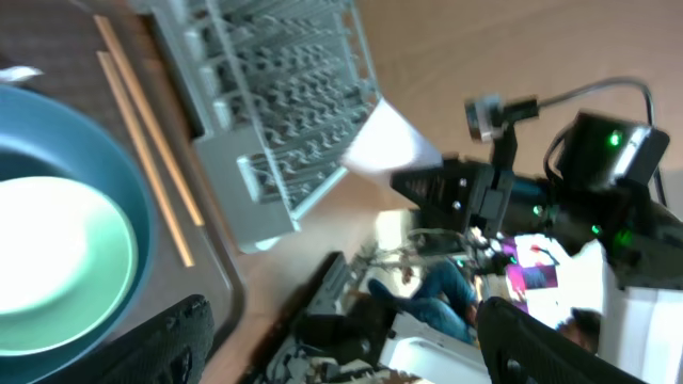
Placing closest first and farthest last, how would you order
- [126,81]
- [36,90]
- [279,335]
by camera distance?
1. [36,90]
2. [126,81]
3. [279,335]

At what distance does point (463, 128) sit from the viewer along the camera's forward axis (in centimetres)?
86.1

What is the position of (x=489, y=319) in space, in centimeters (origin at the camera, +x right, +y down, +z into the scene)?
(4.0, 3.5, 9.5)

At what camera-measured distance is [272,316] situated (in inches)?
20.11

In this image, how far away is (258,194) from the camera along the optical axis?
43.3cm

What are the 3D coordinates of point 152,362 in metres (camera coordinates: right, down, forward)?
(-0.039, 0.035, 0.070)

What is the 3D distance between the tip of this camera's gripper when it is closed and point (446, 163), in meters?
0.254

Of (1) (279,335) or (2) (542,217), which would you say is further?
(1) (279,335)

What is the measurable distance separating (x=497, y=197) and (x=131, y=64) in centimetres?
39.7

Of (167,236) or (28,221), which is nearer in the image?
(28,221)

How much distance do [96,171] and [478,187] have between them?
0.333 meters

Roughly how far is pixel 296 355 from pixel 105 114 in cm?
39.7

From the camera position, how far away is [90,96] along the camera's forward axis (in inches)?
12.88

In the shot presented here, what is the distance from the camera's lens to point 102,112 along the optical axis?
0.336 metres

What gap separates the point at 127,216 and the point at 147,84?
0.527ft

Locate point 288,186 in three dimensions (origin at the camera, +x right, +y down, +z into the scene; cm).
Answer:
(-9.1, -1.1, 57.5)

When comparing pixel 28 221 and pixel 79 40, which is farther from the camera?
pixel 79 40

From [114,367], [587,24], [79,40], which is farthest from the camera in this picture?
[587,24]

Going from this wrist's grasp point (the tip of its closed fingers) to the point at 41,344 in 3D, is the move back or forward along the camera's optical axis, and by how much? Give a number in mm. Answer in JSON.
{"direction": "forward", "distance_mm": 140}

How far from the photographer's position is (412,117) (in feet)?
2.924

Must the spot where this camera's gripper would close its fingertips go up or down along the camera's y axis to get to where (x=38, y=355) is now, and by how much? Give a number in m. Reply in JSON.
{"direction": "down", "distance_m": 0.081}

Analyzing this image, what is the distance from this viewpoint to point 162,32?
1.249 ft

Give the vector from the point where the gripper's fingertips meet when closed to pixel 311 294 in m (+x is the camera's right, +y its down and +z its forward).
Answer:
(-0.055, 0.142, 0.501)

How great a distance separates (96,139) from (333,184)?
43.8cm

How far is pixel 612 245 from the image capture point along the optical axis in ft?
1.013

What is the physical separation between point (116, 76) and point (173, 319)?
367mm

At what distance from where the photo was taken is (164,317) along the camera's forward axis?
0.078 metres
